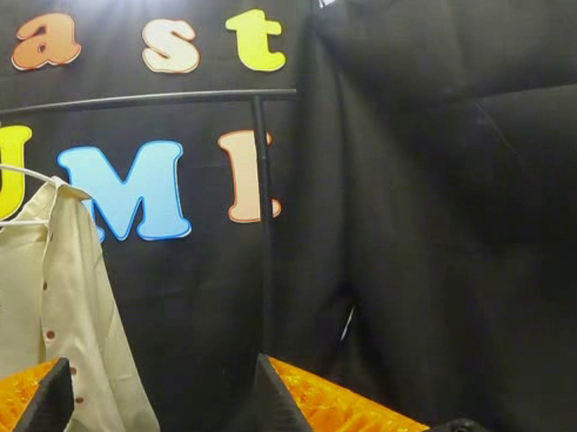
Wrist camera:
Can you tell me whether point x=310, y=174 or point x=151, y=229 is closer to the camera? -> Point x=151, y=229.
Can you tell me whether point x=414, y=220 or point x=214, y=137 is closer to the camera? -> Point x=414, y=220.
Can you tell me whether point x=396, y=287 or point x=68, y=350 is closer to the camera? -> Point x=68, y=350.
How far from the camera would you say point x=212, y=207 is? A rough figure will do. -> 1073mm.
